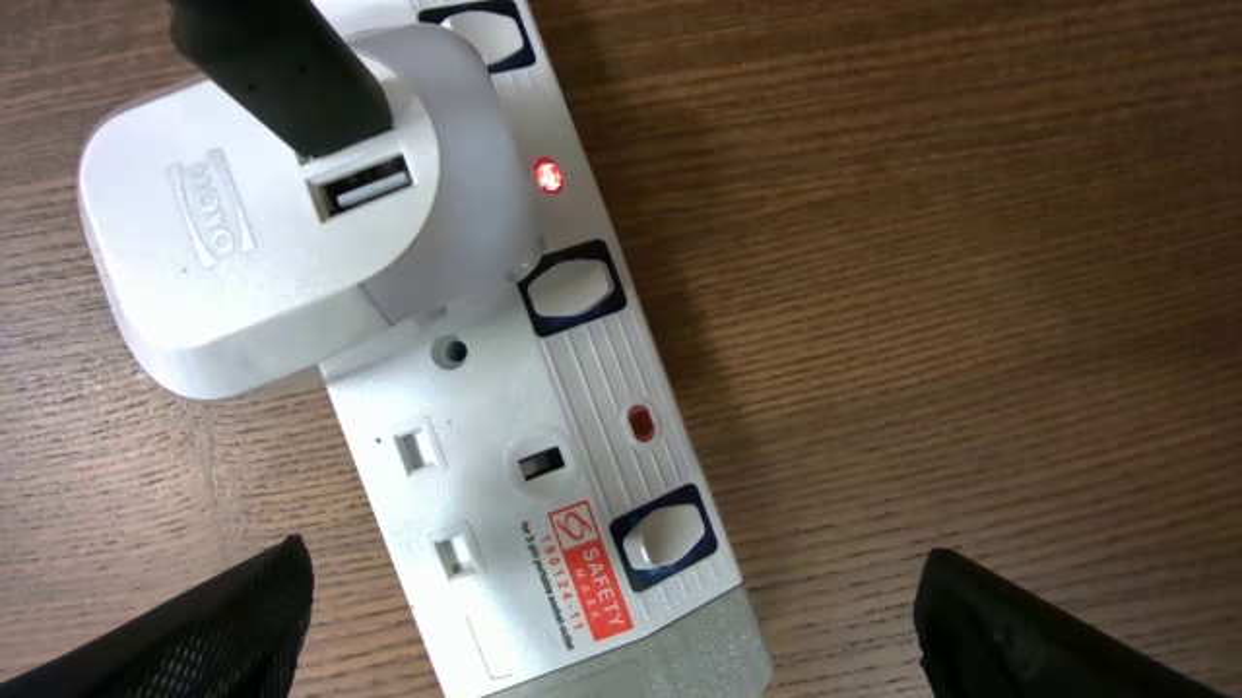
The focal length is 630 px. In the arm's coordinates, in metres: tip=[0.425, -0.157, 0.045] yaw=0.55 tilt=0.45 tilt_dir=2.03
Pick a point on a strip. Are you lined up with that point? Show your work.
Strip: pixel (583, 427)
Spot straight below the gripper: (608, 526)
Offset right in the image ≈ -0.005 m
Offset up in the image ≈ 0.020 m
Image right, in the arm's axes = (cos(yaw), sin(yaw)) = (cos(0.55), sin(0.55)) = (0.853, 0.523)
Image up, in the arm's axes = (-sin(yaw), cos(yaw)) = (-0.523, 0.853)
Move = offset right · image right + offset up · image up = -0.005 · (0.853, 0.523) + 0.020 · (-0.523, 0.853) = (-0.015, 0.014) m
Goal = tip + move = (0.425, -0.157) + (-0.015, 0.014) = (0.410, -0.143) m
Distance to move = √((-0.015)² + 0.014²) = 0.021 m
Lined up (within 0.02 m)? 0.021 ≥ 0.02, so no
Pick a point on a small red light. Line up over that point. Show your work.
Small red light: pixel (550, 179)
Spot straight below the gripper: (608, 526)
Offset right in the image ≈ -0.012 m
Offset up in the image ≈ 0.068 m
Image right, in the arm's axes = (cos(yaw), sin(yaw)) = (cos(0.55), sin(0.55)) = (0.853, 0.523)
Image up, in the arm's axes = (-sin(yaw), cos(yaw)) = (-0.523, 0.853)
Move = offset right · image right + offset up · image up = -0.012 · (0.853, 0.523) + 0.068 · (-0.523, 0.853) = (-0.046, 0.052) m
Goal = tip + move = (0.425, -0.157) + (-0.046, 0.052) = (0.379, -0.105) m
Distance to move = √((-0.046)² + 0.052²) = 0.069 m
Lined up to begin with (within 0.02 m)? 0.069 ≥ 0.02, so no
